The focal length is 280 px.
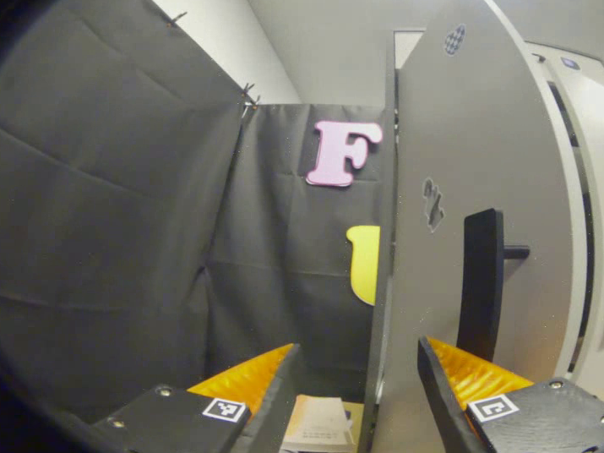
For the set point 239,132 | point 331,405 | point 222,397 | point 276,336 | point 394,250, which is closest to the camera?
point 222,397

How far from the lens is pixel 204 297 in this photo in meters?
0.876

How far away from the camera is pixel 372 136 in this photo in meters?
1.034

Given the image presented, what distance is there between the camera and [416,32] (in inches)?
15.92

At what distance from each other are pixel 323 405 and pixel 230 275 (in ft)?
1.855

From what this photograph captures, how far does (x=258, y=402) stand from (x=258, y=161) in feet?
3.496

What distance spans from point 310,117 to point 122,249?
0.969 metres

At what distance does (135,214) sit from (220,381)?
0.744 meters

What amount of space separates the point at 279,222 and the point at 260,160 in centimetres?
32.5

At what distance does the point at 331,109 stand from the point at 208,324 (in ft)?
3.758

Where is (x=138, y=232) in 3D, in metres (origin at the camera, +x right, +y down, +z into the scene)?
(-0.485, 0.029, 0.689)

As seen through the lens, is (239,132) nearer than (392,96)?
No

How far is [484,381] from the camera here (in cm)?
7.7

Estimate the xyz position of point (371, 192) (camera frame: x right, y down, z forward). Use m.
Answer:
(0.250, -0.141, 0.951)

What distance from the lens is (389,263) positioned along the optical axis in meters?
0.329

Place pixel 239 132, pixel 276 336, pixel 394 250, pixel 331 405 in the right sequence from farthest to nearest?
pixel 239 132 → pixel 276 336 → pixel 331 405 → pixel 394 250

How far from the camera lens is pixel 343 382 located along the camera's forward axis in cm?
78.0

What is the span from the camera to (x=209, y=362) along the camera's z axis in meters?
0.839

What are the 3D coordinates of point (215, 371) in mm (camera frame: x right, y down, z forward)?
(-343, 600, 830)

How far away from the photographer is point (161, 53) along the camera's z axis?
27.30 inches

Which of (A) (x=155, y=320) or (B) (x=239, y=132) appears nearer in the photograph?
(A) (x=155, y=320)

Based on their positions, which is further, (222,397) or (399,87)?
(399,87)

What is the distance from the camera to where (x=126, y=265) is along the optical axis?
640 mm
